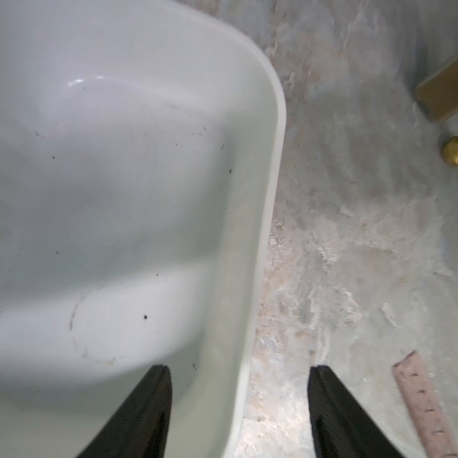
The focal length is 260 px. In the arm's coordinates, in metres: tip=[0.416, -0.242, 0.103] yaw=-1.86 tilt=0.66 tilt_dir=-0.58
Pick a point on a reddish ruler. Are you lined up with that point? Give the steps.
Reddish ruler: at (408, 371)
Where the gripper would land if lowered vertically: (211, 329)
Gap right in the picture ≈ 0.175 m
Gap up in the picture ≈ -0.041 m
Picture right, in the arm's axes = (cos(yaw), sin(yaw)) = (cos(-1.86), sin(-1.86)) = (-0.285, -0.958)
Picture up, in the arm's axes = (-sin(yaw), cos(yaw)) = (0.958, -0.285)
Move = gap right * picture right + gap up * picture up = 0.175 * (-0.285, -0.958) + (-0.041) * (0.958, -0.285) = (-0.089, -0.156) m
Target = tip + move = (0.416, -0.242) + (-0.089, -0.156) = (0.327, -0.398) m
Distance to move = sqrt((-0.089)^2 + (-0.156)^2) = 0.180 m
Lined up (within 0.02 m)? 0.180 >= 0.02, so no
